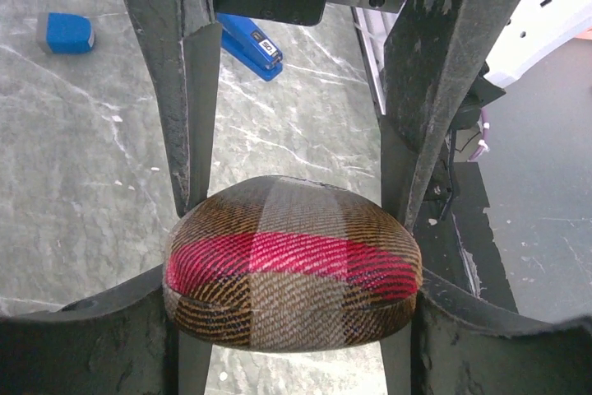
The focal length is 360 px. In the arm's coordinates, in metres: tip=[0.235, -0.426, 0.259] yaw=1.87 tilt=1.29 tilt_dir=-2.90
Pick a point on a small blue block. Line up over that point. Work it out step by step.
Small blue block: at (65, 36)
Where the gripper would land: (300, 241)
Error right in the image ≈ -0.241 m
Error up in the image ≈ 0.278 m
Image right, in the arm's axes = (cos(yaw), sin(yaw)) = (cos(1.87), sin(1.87)) = (-0.295, 0.956)
Image up, in the arm's axes = (-sin(yaw), cos(yaw)) = (-0.956, -0.295)
Move = error right × image right + error up × image up = -0.241 × (-0.295, 0.956) + 0.278 × (-0.956, -0.295) = (-0.195, -0.312) m
New position = tip + move = (0.235, -0.426) + (-0.195, -0.312) = (0.040, -0.738) m
Length of the move = √((-0.195)² + (-0.312)²) = 0.368 m
Lined up before moving (within 0.02 m)? 0.368 ≥ 0.02, so no
